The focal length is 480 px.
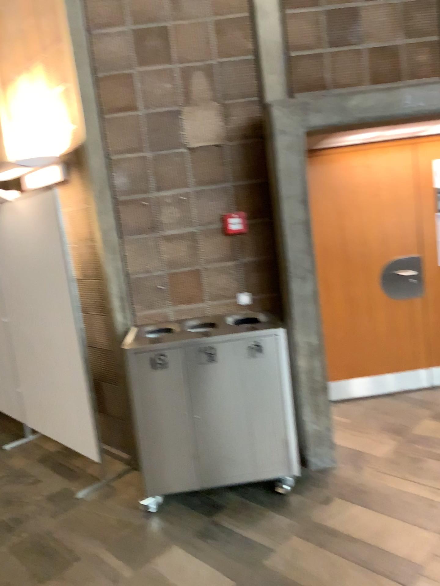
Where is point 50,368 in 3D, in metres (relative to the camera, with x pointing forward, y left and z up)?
(3.41, 1.19, -0.58)

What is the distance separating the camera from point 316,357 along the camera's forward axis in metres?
3.03

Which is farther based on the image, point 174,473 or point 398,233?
point 398,233

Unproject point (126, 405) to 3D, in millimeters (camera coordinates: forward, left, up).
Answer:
(3164, 607, -776)

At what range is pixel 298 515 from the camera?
8.46 ft

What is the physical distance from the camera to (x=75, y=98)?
2.99 metres

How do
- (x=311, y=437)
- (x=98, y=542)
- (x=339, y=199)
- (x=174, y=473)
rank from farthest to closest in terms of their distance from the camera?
1. (x=339, y=199)
2. (x=311, y=437)
3. (x=174, y=473)
4. (x=98, y=542)

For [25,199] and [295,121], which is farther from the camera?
[25,199]

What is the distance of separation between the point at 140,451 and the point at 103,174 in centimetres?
171

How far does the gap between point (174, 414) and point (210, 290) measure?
0.89m

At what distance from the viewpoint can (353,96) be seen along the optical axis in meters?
2.83

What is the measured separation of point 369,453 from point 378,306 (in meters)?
1.37

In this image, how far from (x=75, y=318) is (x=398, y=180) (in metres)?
2.74

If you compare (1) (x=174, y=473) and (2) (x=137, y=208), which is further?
(2) (x=137, y=208)

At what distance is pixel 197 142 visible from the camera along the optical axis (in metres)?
3.11

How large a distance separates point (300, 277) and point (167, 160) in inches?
44.6

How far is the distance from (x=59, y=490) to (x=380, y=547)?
1.98m

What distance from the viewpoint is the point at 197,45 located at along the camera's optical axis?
303cm

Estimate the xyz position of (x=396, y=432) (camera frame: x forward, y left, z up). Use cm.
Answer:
(333, -122, -101)

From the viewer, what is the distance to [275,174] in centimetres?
284

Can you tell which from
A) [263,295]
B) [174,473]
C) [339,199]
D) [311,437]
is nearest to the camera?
[174,473]

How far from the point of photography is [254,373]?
272cm

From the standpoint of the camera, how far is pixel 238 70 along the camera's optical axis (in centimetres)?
308
